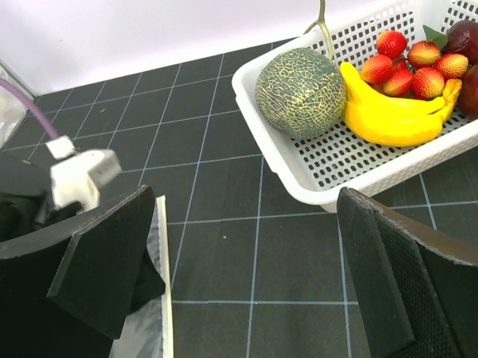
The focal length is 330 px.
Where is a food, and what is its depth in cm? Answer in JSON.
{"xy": [391, 43], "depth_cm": 41.3}
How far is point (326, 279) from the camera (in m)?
0.359
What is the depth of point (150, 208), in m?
0.141
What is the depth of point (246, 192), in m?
0.462
